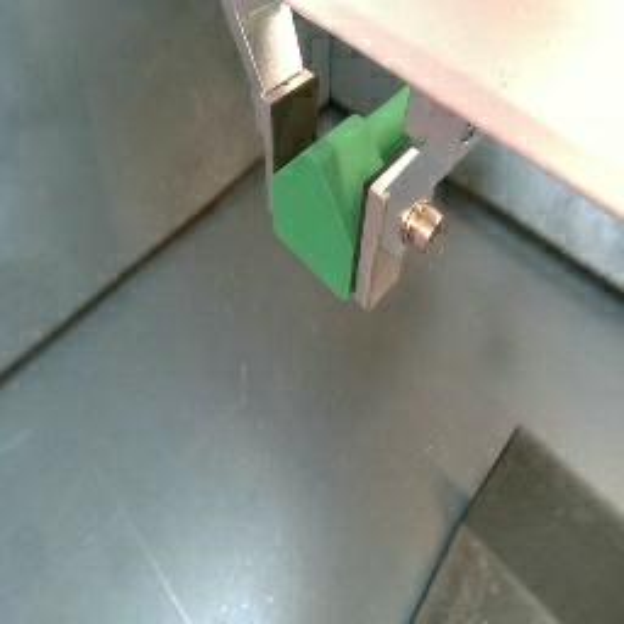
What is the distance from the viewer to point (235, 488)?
0.181 m

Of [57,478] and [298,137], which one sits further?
[57,478]

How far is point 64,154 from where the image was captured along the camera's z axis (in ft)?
0.691

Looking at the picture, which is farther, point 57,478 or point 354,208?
point 57,478

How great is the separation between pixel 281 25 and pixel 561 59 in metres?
0.095

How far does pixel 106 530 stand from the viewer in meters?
0.173

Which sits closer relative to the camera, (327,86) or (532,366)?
(532,366)

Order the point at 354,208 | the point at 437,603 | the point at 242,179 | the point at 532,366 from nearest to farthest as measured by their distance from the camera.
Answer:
the point at 354,208, the point at 437,603, the point at 532,366, the point at 242,179

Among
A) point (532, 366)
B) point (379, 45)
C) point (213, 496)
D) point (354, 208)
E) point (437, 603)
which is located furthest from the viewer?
point (532, 366)

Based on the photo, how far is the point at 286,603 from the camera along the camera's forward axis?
16.0 cm

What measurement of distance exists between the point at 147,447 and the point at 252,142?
170 mm

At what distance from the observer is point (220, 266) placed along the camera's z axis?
0.242m

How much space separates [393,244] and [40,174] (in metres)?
0.196

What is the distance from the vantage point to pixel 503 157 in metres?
0.249

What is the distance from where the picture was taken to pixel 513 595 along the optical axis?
154 mm

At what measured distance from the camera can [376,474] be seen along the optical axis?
0.604 feet

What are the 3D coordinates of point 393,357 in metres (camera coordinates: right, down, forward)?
(0.050, 0.018, 0.213)

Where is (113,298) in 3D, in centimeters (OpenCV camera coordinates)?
(-11.7, -0.7, 23.1)

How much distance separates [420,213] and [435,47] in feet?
0.151

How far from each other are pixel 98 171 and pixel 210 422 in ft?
0.422

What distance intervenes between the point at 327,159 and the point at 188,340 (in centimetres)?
12.8

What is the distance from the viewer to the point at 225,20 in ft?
0.840

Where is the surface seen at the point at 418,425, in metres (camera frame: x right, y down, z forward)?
(0.058, 0.043, 0.195)
